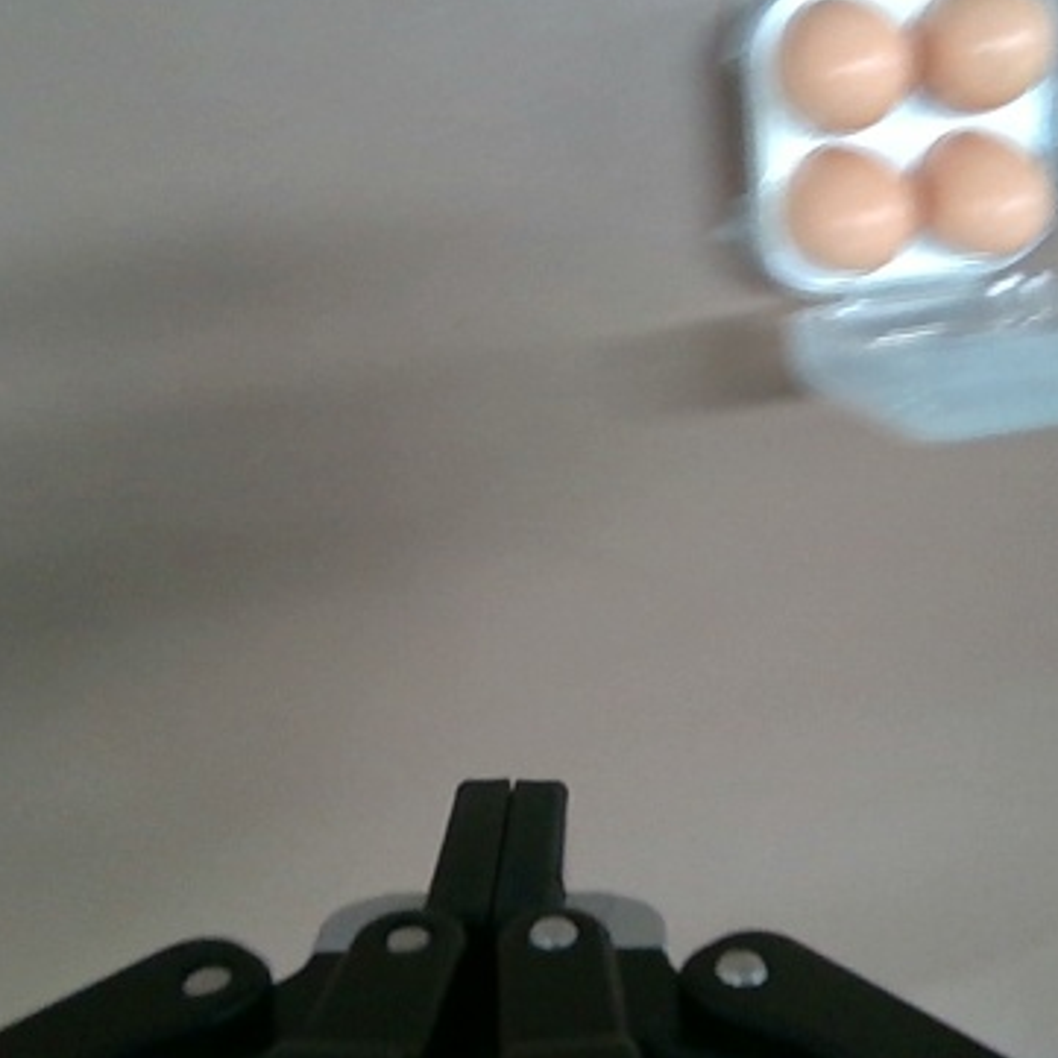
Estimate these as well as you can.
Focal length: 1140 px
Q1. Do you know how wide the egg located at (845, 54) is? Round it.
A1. 4 cm

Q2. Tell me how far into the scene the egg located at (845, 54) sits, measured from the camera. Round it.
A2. 34 cm

